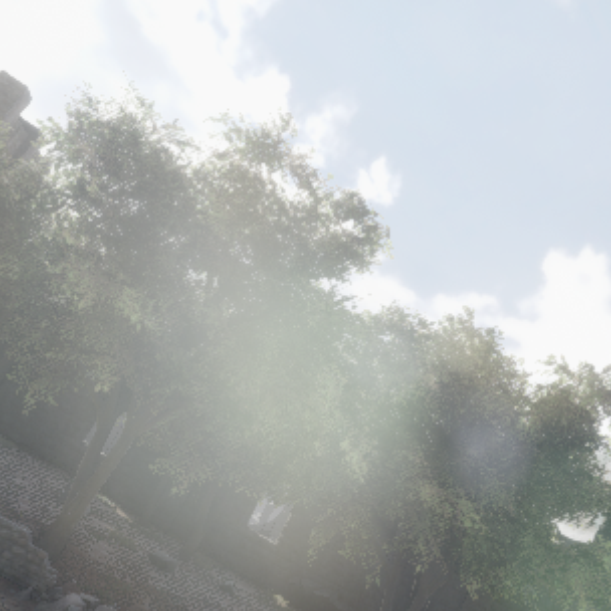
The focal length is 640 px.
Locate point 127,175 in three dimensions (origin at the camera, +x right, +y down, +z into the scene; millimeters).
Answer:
(-3944, -2943, 16618)

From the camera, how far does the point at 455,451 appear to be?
1754 cm

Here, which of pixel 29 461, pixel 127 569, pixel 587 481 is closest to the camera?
pixel 587 481

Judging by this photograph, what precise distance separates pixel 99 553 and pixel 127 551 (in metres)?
2.04

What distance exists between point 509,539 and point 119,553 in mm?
11314

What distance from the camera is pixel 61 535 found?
1683 cm

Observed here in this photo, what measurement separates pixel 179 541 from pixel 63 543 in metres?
12.3

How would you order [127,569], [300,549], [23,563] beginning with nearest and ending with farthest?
[23,563]
[127,569]
[300,549]

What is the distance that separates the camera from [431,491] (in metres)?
16.0

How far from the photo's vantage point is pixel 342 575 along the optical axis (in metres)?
29.0

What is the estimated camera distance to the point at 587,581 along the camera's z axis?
1492cm

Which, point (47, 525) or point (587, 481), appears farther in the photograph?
point (47, 525)

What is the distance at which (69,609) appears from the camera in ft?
47.5

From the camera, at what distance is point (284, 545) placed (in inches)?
1161

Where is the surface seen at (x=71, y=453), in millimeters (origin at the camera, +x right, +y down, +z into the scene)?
(-10021, 6845, 31027)

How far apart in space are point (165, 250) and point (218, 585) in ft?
42.0

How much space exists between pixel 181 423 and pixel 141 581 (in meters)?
6.73

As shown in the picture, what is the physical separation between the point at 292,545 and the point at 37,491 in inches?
469

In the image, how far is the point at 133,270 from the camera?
1742 centimetres

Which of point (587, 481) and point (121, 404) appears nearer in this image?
point (587, 481)

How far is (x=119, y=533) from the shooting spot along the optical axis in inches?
841

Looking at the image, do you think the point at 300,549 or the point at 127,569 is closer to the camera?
the point at 127,569

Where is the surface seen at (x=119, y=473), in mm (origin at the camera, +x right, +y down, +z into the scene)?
(-7954, 7769, 30695)
